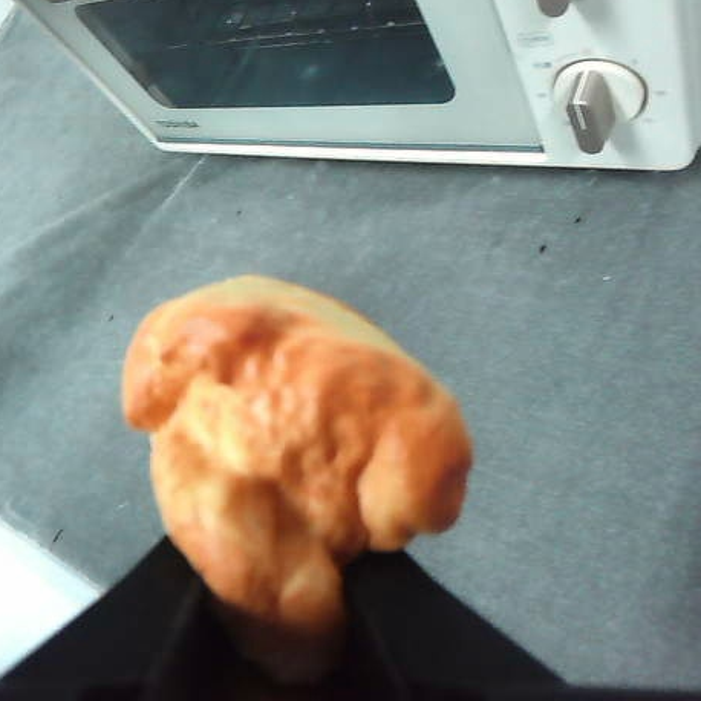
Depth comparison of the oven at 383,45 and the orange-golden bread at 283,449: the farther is the oven.
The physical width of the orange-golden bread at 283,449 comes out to 43 millimeters.
